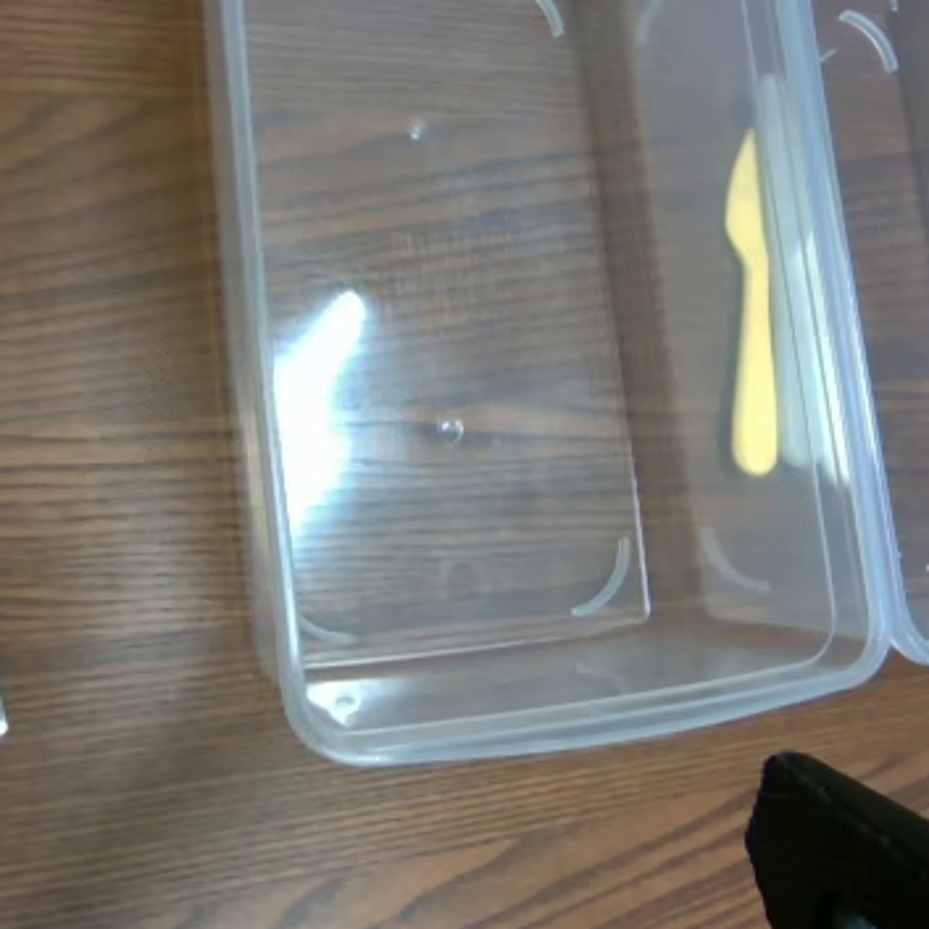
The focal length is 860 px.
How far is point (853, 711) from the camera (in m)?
0.36
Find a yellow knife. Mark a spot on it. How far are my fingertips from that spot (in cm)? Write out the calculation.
Where the fingertips would meet: at (330, 779), depth ≈ 9.5 cm
Yellow knife: at (748, 461), depth ≈ 33.2 cm
Ahead = object depth - fingertip depth = 33.2 - 9.5 = 23.7 cm
Right of the fingertips ≈ 16.1 cm
Down from the fingertips ≈ -4.0 cm
Distance = √(ahead² + right² + down²) = √(23.7² + 16.1² + (-4.0)²) = 28.9 cm
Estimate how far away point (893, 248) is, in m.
0.40
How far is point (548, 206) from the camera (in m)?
0.35
